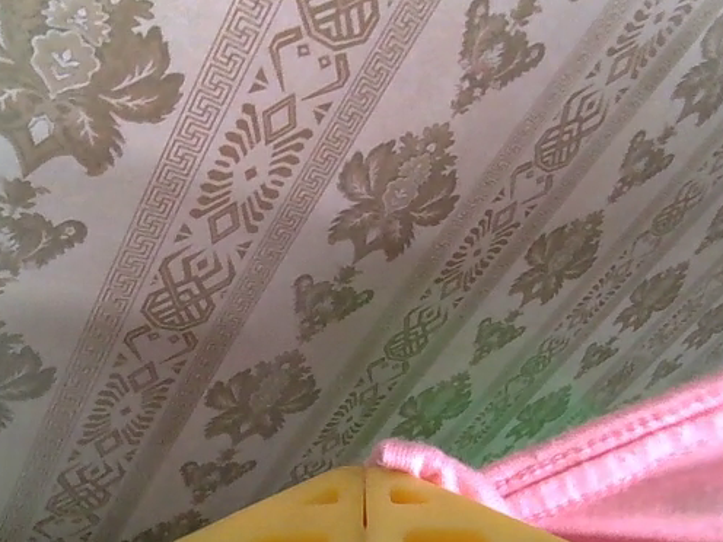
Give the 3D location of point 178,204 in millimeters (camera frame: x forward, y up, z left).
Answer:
(210, 25, 68)

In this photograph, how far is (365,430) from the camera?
37.1cm

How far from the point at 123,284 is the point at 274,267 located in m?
0.063

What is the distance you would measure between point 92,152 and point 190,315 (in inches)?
3.38

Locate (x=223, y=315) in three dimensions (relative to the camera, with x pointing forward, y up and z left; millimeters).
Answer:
(254, -20, 62)

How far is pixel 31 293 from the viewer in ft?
0.676

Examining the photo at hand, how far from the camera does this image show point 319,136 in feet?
0.718

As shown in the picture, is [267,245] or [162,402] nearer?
[267,245]

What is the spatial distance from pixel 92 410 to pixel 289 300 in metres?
0.102

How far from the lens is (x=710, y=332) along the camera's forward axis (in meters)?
0.548

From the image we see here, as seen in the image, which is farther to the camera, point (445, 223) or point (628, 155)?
point (628, 155)

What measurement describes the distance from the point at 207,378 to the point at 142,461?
6.4 centimetres

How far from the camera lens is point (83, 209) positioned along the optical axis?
7.68 inches

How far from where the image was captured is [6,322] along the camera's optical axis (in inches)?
8.21

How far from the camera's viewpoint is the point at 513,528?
2.76 inches

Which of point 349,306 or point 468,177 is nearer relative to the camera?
point 468,177

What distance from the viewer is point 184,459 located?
307 millimetres
